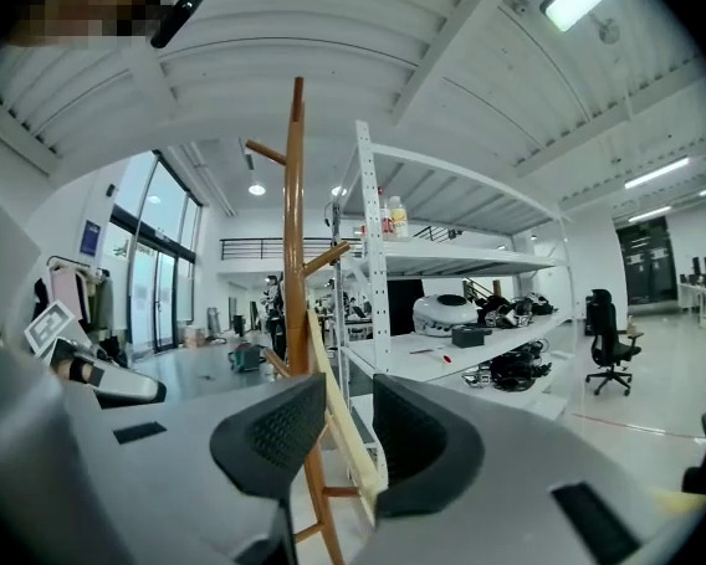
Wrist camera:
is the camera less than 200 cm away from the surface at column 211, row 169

No.

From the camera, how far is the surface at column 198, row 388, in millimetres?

That's 1939 mm.

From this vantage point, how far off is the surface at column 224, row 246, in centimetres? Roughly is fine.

Roughly 522 cm from the viewpoint.

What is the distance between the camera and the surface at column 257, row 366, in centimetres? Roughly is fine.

Its depth is about 300 cm.

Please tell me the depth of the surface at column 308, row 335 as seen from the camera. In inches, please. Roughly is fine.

10 in.

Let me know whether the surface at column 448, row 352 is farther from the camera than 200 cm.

No.

